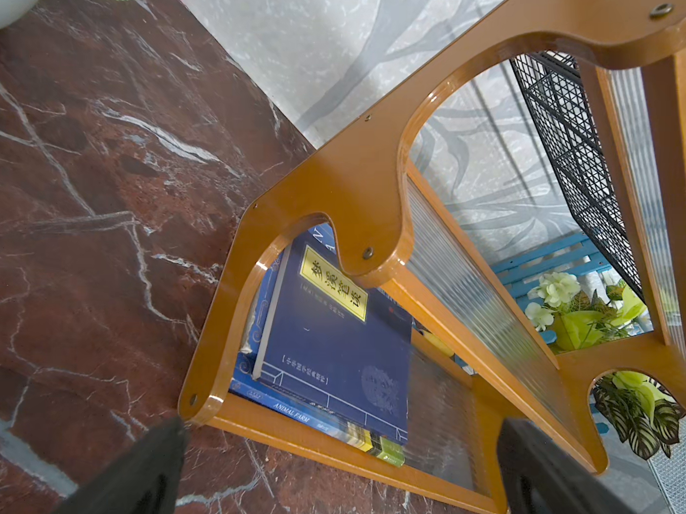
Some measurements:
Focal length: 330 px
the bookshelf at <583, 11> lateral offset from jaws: 4.4 in to the right
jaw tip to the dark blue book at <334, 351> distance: 7.4 in
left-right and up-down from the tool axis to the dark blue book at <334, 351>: 0.2 in to the left and 4.3 in down
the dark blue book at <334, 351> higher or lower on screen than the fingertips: higher
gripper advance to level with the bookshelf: 4.7 in
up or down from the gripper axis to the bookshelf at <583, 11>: up
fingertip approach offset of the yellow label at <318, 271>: 7.7 in
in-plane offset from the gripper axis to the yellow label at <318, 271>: 0.8 in to the left and 2.5 in down
